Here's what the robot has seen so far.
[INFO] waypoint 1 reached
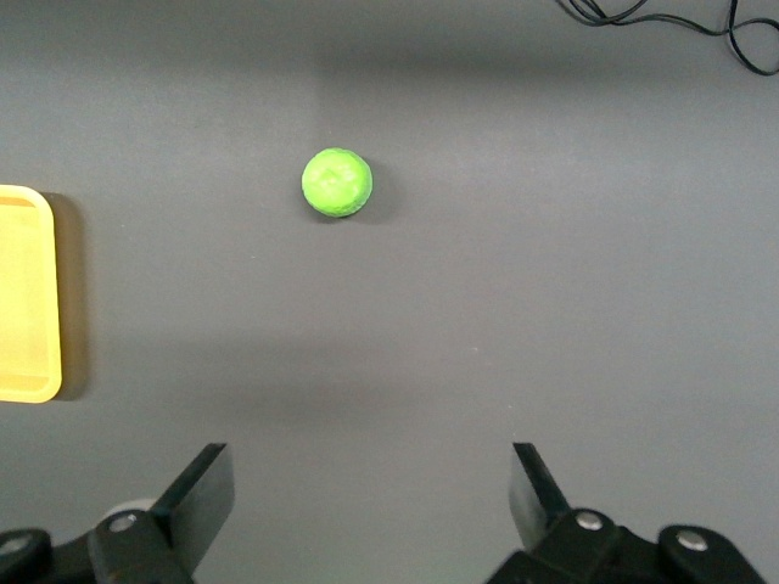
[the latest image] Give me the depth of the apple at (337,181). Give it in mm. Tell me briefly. Around 478 mm.
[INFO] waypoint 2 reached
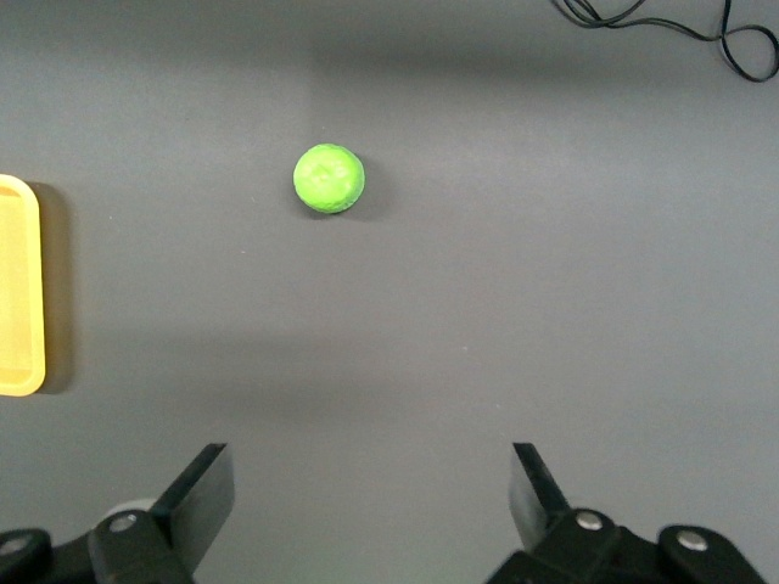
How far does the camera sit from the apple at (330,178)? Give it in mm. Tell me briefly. Estimated at 476 mm.
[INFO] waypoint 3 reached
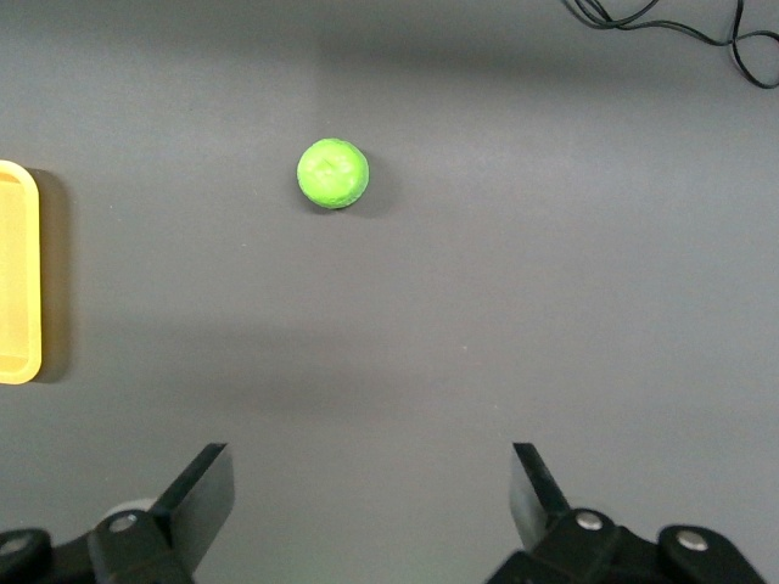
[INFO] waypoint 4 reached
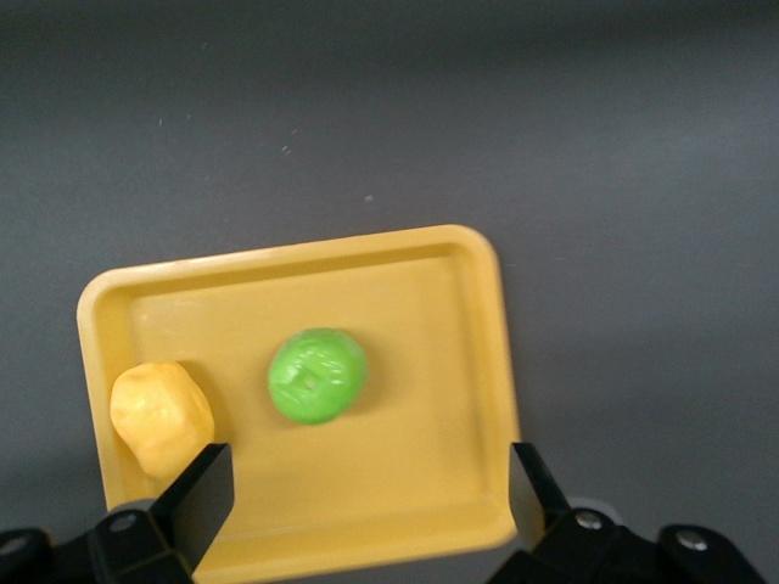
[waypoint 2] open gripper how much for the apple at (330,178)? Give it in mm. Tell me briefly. It measures about 73 mm.
